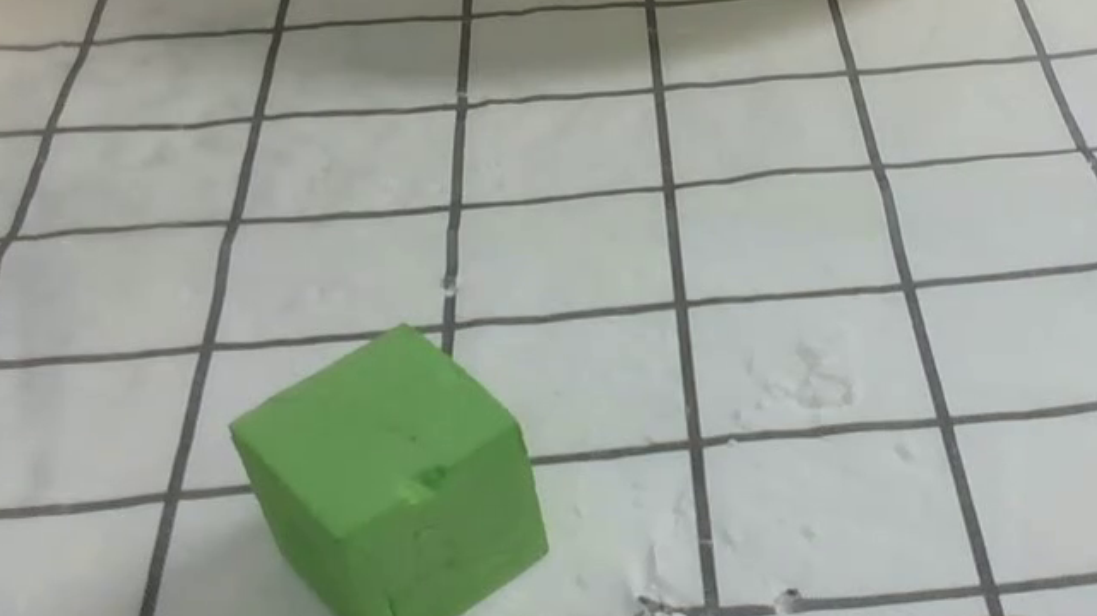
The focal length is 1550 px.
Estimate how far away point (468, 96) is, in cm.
37.8
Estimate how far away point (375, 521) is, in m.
0.23
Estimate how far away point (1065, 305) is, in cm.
31.4
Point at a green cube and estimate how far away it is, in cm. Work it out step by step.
Pixel: (380, 447)
Endpoints: (322, 371), (476, 603)
Span in pixels = √((476 - 322)² + (603 - 371)²) = 278 px
Real span ≈ 4.6 cm
Distance = focal length × real span / span in pixels = 1550 × 4.6 / 278 = 25.6 cm
